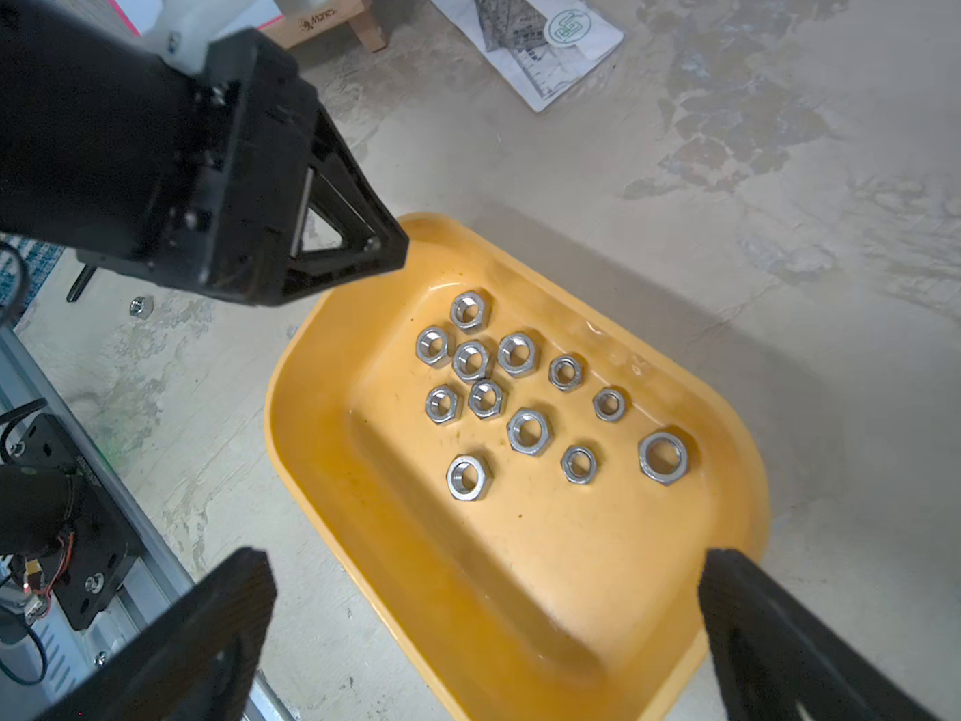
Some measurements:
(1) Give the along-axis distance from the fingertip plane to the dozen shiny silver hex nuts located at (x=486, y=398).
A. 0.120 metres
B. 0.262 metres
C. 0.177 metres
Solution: C.
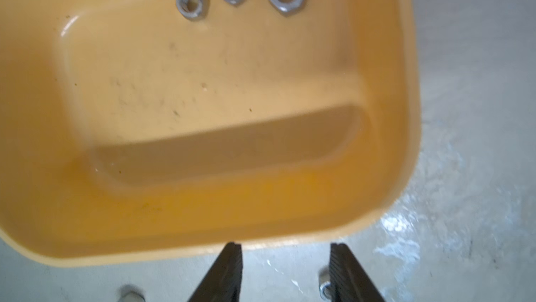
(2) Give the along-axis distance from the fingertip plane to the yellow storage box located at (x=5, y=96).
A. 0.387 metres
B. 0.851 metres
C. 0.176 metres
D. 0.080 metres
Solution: D.
